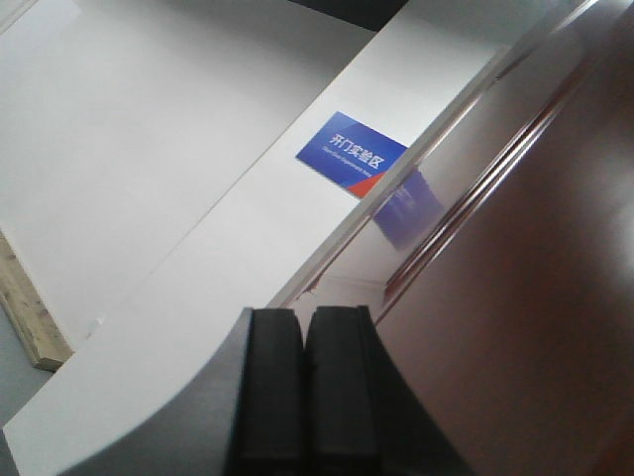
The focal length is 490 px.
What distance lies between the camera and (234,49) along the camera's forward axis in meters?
3.710

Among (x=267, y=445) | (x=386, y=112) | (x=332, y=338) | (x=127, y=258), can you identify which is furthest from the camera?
(x=127, y=258)

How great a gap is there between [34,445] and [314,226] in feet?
5.179

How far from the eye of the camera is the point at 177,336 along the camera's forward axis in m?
1.993

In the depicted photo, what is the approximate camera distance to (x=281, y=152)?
2.318 m

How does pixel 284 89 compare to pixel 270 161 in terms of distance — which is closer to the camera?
pixel 270 161

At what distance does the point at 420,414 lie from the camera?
8.2 centimetres

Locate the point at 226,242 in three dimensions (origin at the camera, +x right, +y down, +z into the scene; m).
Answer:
(-0.363, 0.122, 2.223)

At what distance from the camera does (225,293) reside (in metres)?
1.979

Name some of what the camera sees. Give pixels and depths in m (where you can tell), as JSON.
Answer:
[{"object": "blue sign", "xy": [352, 153], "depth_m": 2.122}, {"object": "glossy door", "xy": [535, 317]}, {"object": "white wall panel", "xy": [140, 149], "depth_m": 3.566}]

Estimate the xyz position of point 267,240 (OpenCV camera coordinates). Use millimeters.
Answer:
(-170, 111, 2173)

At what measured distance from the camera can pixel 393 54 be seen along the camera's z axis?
231.3 cm

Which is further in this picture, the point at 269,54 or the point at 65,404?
the point at 269,54

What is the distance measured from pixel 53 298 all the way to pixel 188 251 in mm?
1460

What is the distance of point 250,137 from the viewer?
3246 mm

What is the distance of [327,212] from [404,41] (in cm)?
92.7

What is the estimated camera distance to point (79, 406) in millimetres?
2180

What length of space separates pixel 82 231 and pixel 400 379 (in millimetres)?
3720
